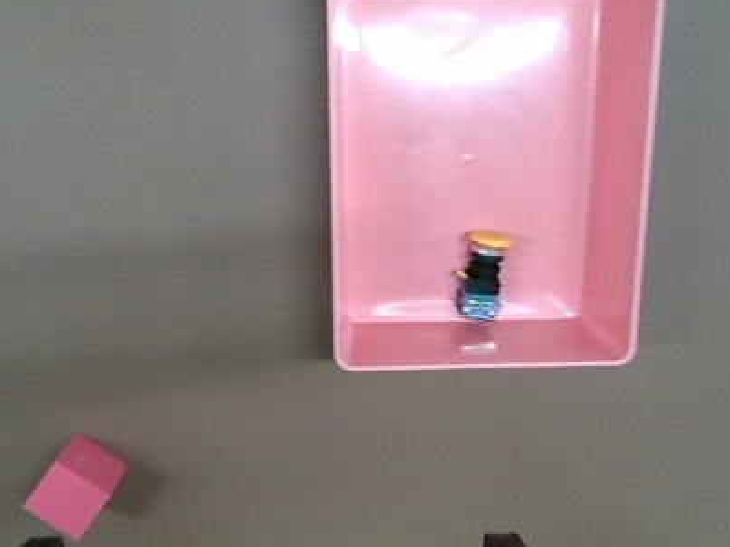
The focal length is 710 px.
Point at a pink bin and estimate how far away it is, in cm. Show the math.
Position in the image: (494, 64)
Endpoints: (332, 156), (651, 150)
Size in pixels = √((651 − 332)² + (156 − 150)²) = 319 px
Physical size ≈ 26.0 cm
Distance = focal length × physical size ÷ size in pixels = 710 × 26.0 ÷ 319 = 57.9 cm
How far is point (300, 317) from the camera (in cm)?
66.6
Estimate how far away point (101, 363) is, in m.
0.680
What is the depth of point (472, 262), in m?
0.635
